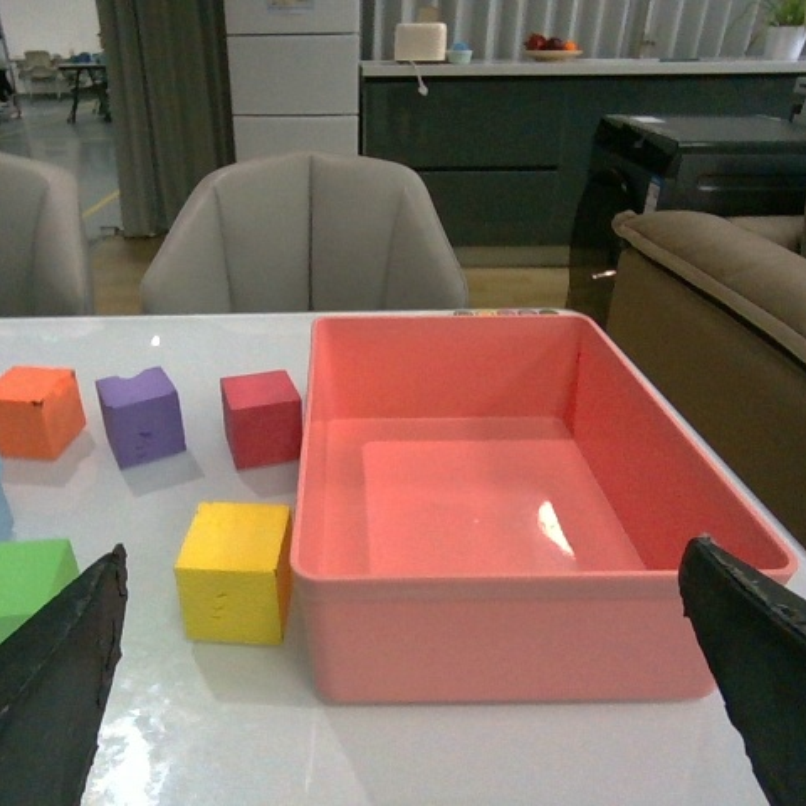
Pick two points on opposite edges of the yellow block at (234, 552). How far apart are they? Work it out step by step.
True size ≈ 8.4 cm
Edge pixels: (231, 642), (236, 503)
Size in the image = sqrt((236 - 231)^2 + (642 - 503)^2) = 139 px
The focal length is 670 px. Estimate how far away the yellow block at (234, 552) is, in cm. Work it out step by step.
Distance = focal length * true size / size in the image = 670 * 8.4 / 139 = 40.5 cm
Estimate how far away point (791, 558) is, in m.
0.32
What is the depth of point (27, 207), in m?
1.05
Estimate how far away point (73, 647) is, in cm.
8.1
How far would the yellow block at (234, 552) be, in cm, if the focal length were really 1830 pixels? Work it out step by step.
Distance = focal length * true size / size in the image = 1830 * 8.4 / 139 = 110.6 cm
